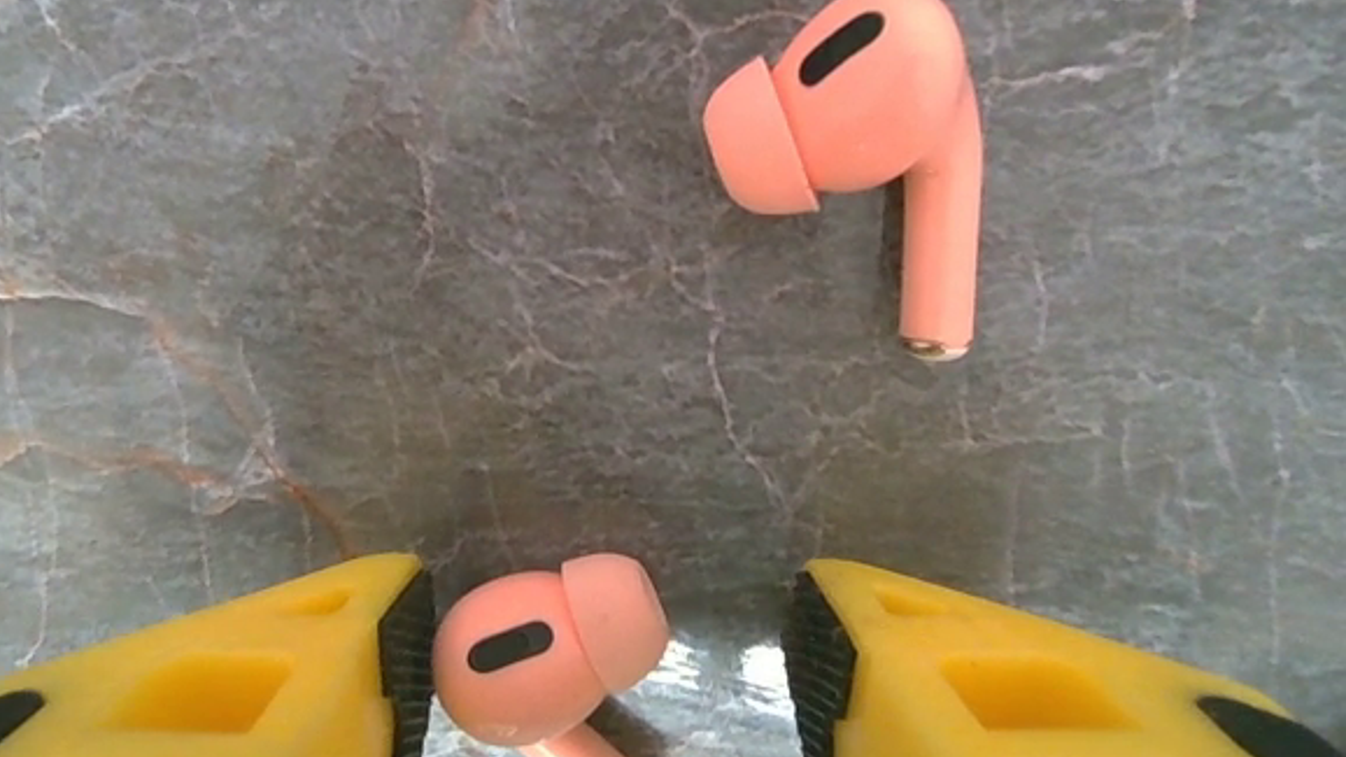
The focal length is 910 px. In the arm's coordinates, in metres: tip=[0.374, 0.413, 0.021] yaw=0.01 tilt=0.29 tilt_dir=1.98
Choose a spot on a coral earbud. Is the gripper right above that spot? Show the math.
Coral earbud: at (536, 646)
Going straight down, the gripper lands at: (613, 595)
Offset right in the picture ≈ -0.006 m
Offset up in the picture ≈ 0.000 m
Picture right, in the arm's axes = (cos(yaw), sin(yaw)) = (cos(0.01), sin(0.01)) = (1.000, 0.010)
Picture up, in the arm's axes = (-sin(yaw), cos(yaw)) = (-0.010, 1.000)
Move = offset right × picture right + offset up × picture up = -0.006 × (1.000, 0.010) + 0.000 × (-0.010, 1.000) = (-0.006, 0.000) m
Goal = tip + move = (0.374, 0.413) + (-0.006, 0.000) = (0.368, 0.413) m
Length of the move = √((-0.006)² + 0.000²) = 0.006 m
Lined up (within 0.02 m)? 0.006 < 0.02, so yes
